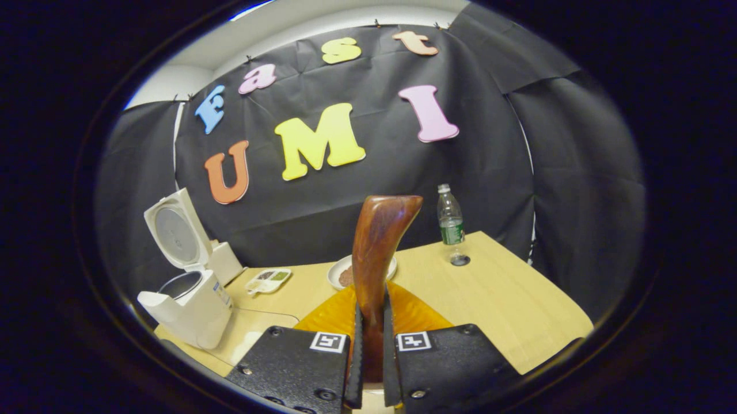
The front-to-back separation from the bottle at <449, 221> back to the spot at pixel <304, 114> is 0.24 m.
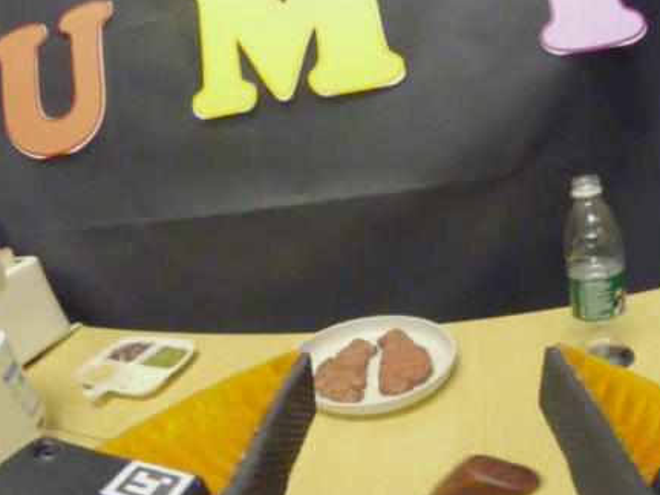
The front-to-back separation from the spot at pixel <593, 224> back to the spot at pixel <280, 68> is 0.28 m.
